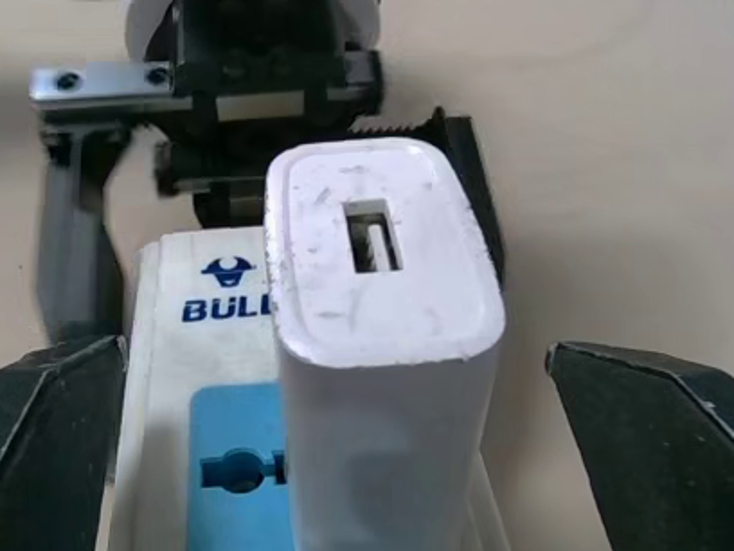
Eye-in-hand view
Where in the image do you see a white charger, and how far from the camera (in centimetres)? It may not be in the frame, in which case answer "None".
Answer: [382, 348], 7.4 centimeters
